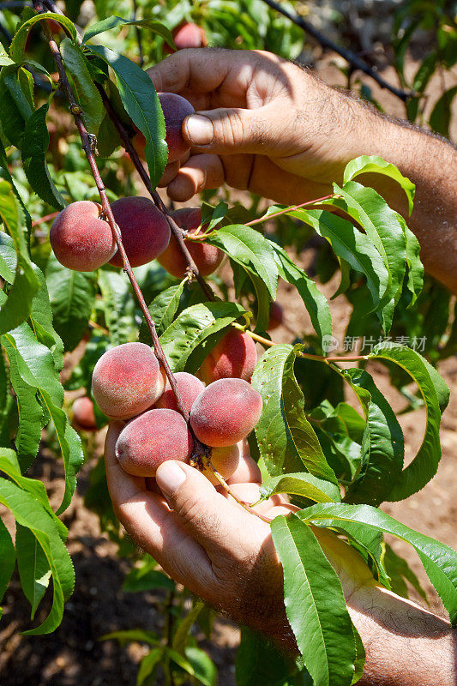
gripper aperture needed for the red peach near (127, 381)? 54 millimetres
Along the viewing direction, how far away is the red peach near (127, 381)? 546 millimetres
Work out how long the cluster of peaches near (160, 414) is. 108 millimetres
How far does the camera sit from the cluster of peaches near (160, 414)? 552 millimetres
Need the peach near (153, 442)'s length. 50 millimetres
